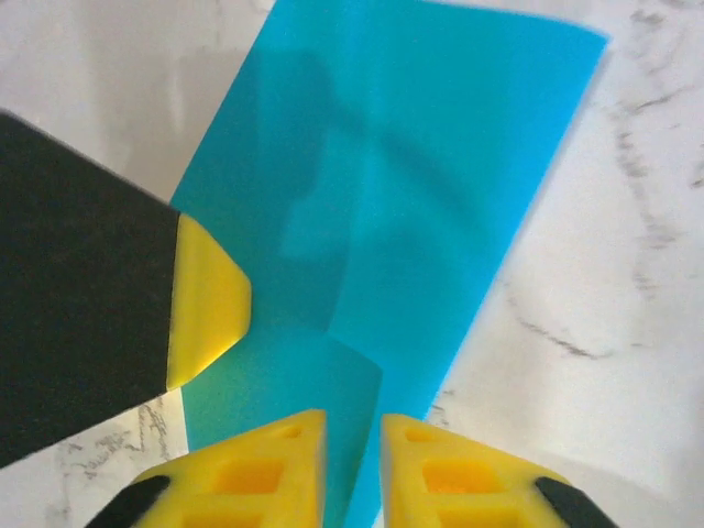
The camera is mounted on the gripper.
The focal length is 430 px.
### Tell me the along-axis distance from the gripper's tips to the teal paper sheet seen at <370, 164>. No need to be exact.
0.05 metres

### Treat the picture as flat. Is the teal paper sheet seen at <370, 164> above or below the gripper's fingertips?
above

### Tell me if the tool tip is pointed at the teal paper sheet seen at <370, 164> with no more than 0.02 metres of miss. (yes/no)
no

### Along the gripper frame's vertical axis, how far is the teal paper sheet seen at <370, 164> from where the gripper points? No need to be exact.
up: 0.05 metres

